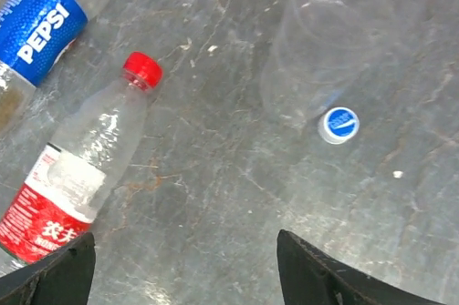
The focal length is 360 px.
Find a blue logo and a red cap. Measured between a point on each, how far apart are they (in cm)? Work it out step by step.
Blue logo: pixel (40, 19), depth ≈ 28.3 cm
Red cap: pixel (140, 63), depth ≈ 28.5 cm
Difference in the image plane ≈ 8.7 cm
Depth difference = 28.5 - 28.3 = 0.2 cm
Distance = √(difference in the image plane² + depth difference²) = √(8.7² + 0.2²) = 8.7 cm
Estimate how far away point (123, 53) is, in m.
0.34
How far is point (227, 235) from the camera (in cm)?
31.8
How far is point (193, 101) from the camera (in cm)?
32.9
